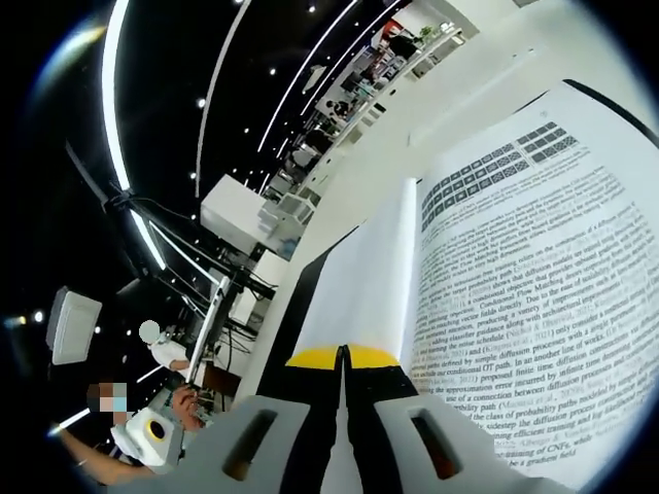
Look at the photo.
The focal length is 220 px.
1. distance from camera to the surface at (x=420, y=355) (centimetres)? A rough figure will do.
It's 9 centimetres away.
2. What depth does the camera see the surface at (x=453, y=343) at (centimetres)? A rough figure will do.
It's 8 centimetres away.
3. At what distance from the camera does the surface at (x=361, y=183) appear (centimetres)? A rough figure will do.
Roughly 41 centimetres.
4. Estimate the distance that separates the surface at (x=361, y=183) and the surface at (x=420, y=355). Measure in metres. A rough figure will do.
approx 0.37 metres
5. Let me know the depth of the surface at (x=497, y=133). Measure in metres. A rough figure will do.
Around 0.11 metres.
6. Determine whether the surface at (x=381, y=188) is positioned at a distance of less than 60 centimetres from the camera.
yes
